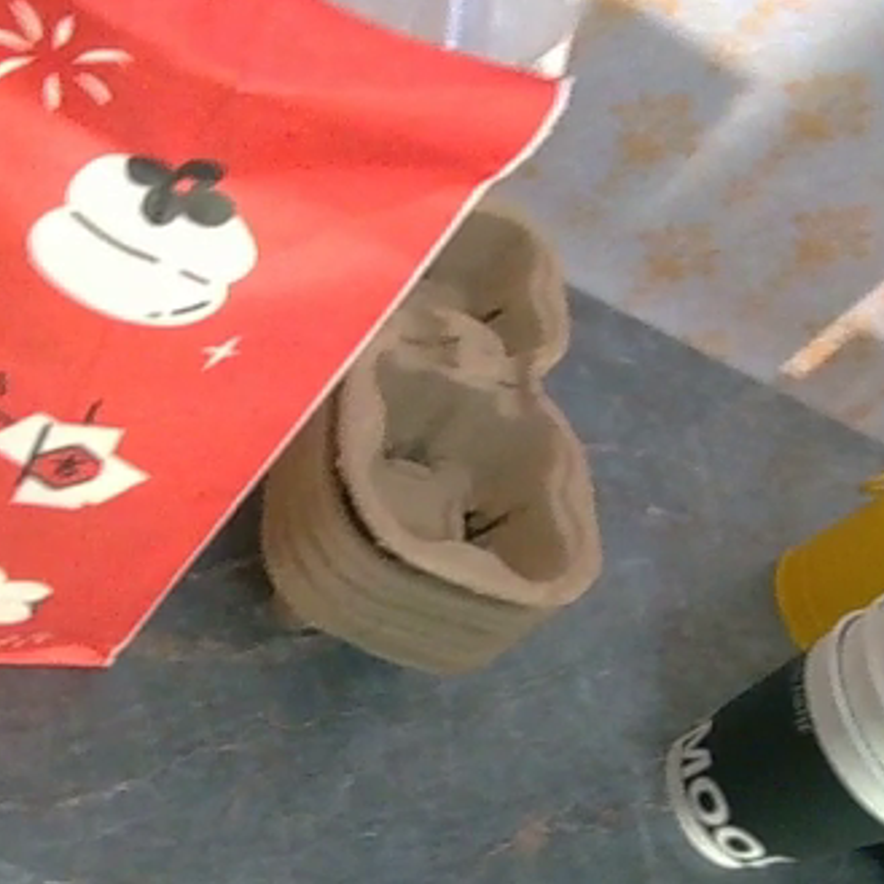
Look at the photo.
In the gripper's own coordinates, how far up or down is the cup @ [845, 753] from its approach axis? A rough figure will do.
Shift 0.21 meters down.
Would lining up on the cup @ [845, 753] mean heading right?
yes
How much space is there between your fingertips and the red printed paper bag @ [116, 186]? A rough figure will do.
0.13 meters in a straight line.
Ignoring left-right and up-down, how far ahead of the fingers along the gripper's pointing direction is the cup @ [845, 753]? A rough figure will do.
Approx. 0.23 meters.
